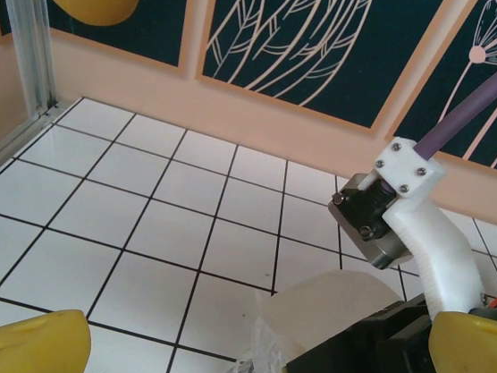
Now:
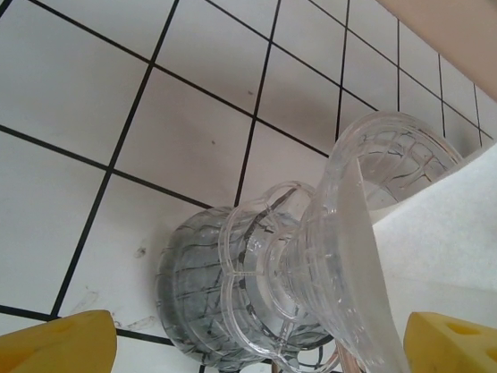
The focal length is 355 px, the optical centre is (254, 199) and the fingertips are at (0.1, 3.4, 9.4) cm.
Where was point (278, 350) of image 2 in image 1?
out of view
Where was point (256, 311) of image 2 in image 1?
out of view
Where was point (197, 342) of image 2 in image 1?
out of view
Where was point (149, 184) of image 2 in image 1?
[203, 352]
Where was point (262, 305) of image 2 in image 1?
out of view
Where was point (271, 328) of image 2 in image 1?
out of view
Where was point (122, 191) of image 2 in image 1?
[185, 359]
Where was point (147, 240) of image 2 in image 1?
out of view
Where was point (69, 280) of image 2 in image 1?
out of view
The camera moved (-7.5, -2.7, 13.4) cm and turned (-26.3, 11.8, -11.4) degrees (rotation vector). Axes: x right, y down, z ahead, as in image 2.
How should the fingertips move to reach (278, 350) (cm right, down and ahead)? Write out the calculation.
Same point in image 1: out of view, so can't triangulate
Depth ≈ 16.7 cm
Right of the camera = (x - centre x) · depth / focal length = (278 - 254) · 16.7 / 355 = 1.1 cm
Down from the camera = (y - centre y) · depth / focal length = (350 - 199) · 16.7 / 355 = 7.1 cm
From the fingertips = (right, down, depth) - fingertips = (1.1, 7.1, 16.7) - (0.1, 3.4, 9.4) = (1.0, 3.7, 7.3) cm
Would the fingertips close on that exact spot? no
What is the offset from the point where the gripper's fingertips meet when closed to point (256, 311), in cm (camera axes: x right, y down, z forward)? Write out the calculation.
Same point in image 1: out of view, so can't triangulate
Depth ≈ 16.5 cm
Right of the camera = (x - centre x) · depth / focal length = (256 - 254) · 16.5 / 355 = 0.1 cm
Down from the camera = (y - centre y) · depth / focal length = (311 - 199) · 16.5 / 355 = 5.2 cm
From the fingertips = (right, down, depth) - fingertips = (0.1, 5.2, 16.5) - (0.1, 3.4, 9.4) = (0.0, 1.8, 7.1) cm
Would the fingertips close on that exact spot? no
